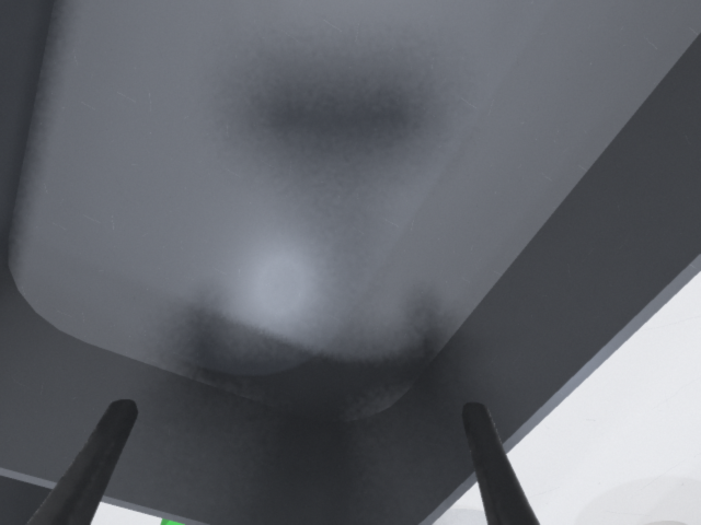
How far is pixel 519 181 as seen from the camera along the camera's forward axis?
0.202m

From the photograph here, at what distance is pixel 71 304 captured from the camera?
232mm

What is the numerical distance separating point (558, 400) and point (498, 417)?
0.027 m

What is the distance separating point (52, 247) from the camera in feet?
0.710

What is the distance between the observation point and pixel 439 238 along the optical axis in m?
0.215

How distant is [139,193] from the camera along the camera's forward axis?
0.666ft

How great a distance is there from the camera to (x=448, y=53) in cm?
17.6

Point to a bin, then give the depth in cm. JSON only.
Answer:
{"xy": [329, 236], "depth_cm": 21.4}

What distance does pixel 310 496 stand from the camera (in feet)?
0.776

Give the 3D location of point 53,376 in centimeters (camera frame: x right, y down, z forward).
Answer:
(-13.1, 5.1, 22.2)

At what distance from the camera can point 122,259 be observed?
22.0 centimetres

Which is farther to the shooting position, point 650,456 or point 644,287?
point 650,456

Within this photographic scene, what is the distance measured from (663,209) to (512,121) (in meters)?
0.061

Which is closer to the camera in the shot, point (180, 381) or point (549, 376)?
point (549, 376)

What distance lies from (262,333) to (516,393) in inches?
4.70

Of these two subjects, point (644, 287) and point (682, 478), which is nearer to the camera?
point (644, 287)

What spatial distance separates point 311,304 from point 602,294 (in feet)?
0.401

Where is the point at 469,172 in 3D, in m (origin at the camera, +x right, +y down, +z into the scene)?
(0.047, -0.036, 0.200)
